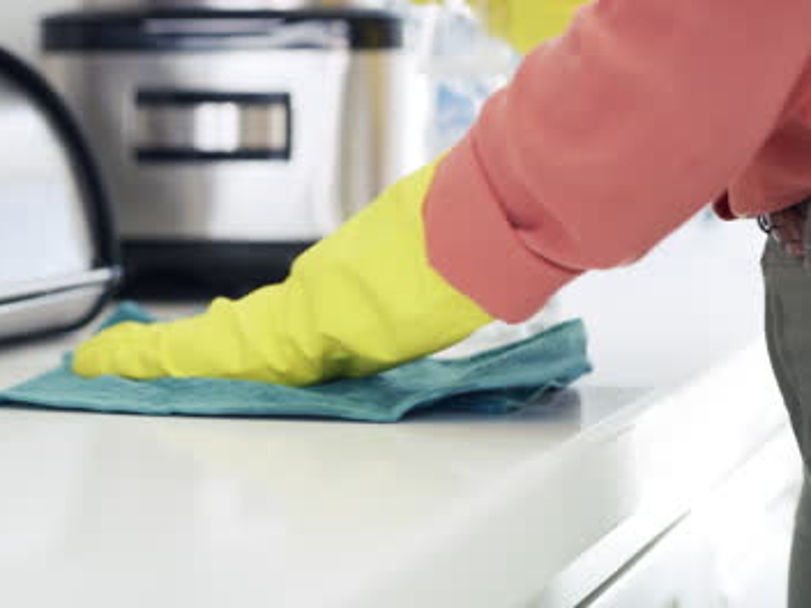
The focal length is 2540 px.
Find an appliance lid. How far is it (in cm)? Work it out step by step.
Location: (220, 31)
Endpoints: (44, 31), (399, 31)
Size in the image = 399 - 44 = 355 px
Real size ≈ 26.9 cm
Depth = focal length · real size / size in the image = 2540 · 26.9 / 355 = 192.5 cm
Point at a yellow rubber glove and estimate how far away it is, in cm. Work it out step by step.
Location: (309, 309)
Endpoints: (79, 374), (438, 277)
Size in the image = √((438 - 79)² + (374 - 277)²) = 372 px
Real size ≈ 21.0 cm
Depth = focal length · real size / size in the image = 2540 · 21.0 / 372 = 143.4 cm
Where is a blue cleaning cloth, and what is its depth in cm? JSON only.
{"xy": [330, 401], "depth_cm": 144.6}
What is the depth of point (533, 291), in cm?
133.9
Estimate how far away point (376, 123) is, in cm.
194.6
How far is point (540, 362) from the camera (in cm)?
150.3
